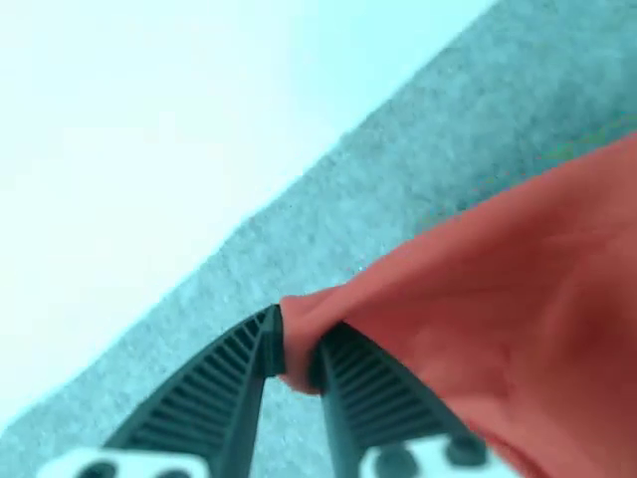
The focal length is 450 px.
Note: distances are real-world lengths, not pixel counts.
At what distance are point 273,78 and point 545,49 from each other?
0.168m

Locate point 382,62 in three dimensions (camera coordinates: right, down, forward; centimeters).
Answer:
(4.5, -12.1, 30.5)

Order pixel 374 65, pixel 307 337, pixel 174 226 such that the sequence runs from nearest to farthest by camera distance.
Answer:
1. pixel 307 337
2. pixel 374 65
3. pixel 174 226

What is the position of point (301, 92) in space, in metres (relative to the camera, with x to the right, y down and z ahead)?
(-0.010, -0.097, 0.294)

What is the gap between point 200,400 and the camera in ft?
0.299

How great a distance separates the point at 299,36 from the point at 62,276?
0.801 ft

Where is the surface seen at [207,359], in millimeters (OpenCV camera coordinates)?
(-25, 28, 105)

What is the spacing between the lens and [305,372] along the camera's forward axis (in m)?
0.123

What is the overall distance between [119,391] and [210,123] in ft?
0.841

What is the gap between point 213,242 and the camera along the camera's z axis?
375 millimetres

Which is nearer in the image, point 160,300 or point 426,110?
point 426,110

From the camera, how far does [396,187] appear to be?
0.305m

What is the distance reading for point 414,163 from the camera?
30.2 centimetres

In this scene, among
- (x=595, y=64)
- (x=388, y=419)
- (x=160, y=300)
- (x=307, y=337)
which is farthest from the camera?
(x=160, y=300)

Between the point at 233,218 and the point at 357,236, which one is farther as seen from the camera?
the point at 233,218

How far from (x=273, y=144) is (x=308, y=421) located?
18.9 cm

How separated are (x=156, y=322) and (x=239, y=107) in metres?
0.212

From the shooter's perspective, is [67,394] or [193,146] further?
[67,394]

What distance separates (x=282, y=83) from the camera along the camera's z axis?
0.283 meters

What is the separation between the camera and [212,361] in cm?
10.4

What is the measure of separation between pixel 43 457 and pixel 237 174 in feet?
1.116

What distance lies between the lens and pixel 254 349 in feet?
0.361

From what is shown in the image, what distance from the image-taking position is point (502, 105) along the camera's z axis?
0.281 m
